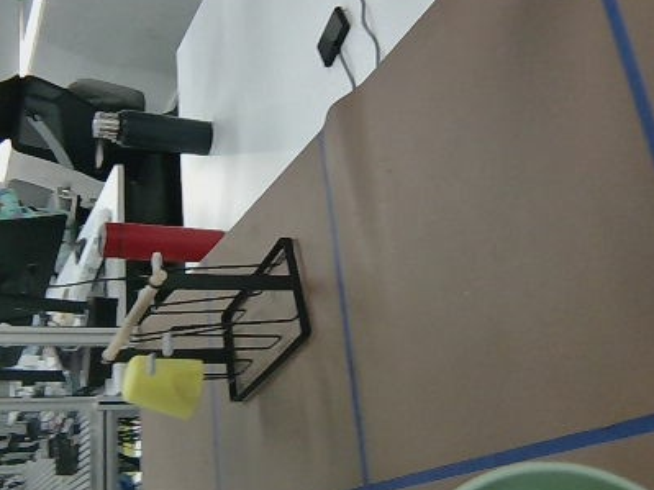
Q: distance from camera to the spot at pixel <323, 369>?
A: Around 71.2 centimeters.
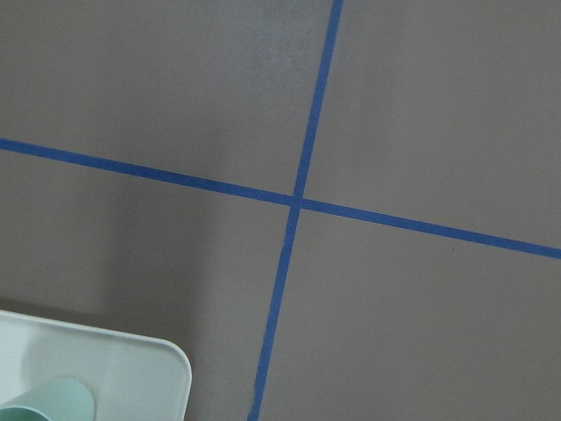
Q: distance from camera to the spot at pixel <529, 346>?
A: Around 41.3 centimeters.
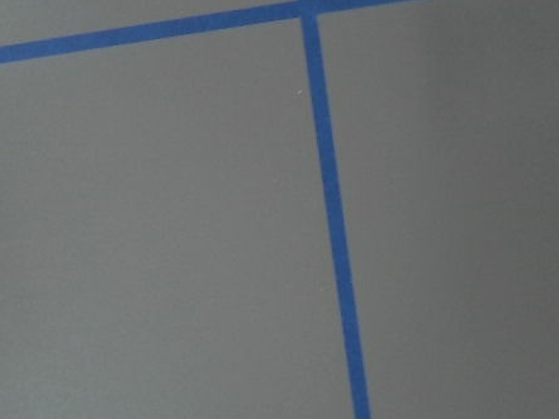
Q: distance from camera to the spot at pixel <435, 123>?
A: Around 36.2 centimeters.
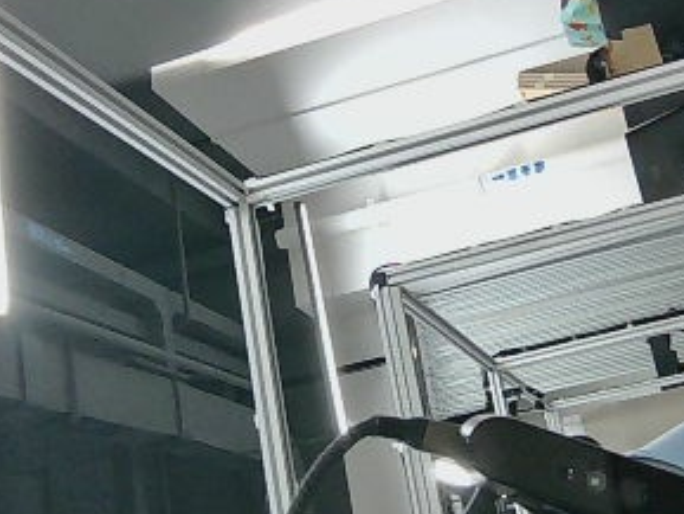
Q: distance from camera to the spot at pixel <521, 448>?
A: Around 35.0 centimeters.
